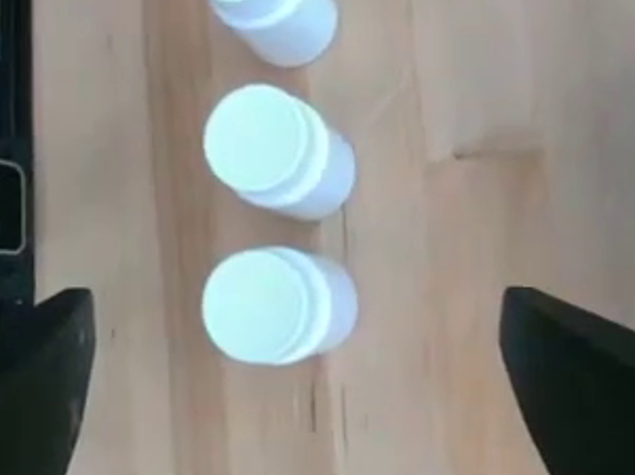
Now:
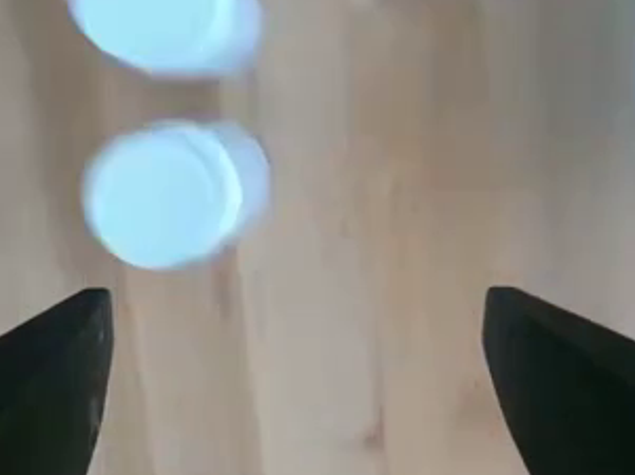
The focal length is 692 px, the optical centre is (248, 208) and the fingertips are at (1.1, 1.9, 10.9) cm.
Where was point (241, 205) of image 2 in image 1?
[331, 321]
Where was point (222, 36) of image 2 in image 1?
[321, 180]
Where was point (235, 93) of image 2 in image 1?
[332, 231]
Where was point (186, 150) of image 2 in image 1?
[284, 262]
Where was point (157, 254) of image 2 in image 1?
[257, 345]
